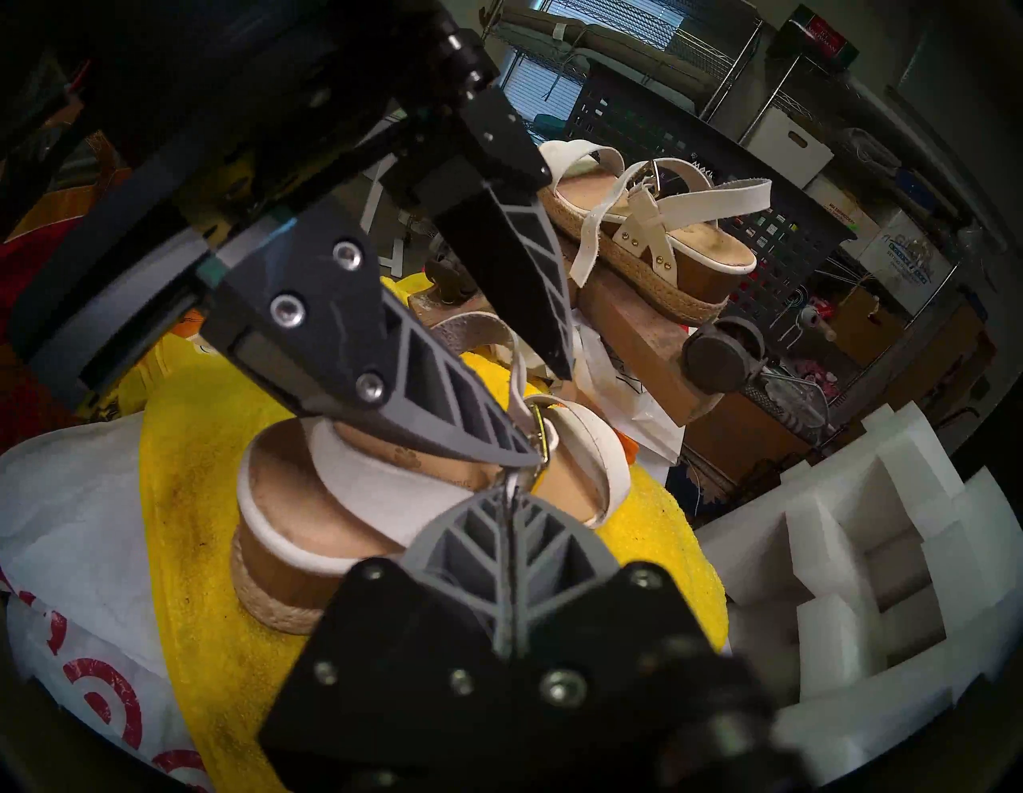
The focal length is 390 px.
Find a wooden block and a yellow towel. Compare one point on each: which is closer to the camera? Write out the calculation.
Wooden block: at (644, 339), depth ~ 29.0 cm
Yellow towel: at (229, 664), depth ~ 11.6 cm
Depths: 11.6 < 29.0
Answer: yellow towel
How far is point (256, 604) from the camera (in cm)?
11.9
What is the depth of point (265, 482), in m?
0.10
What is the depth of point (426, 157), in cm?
12.5
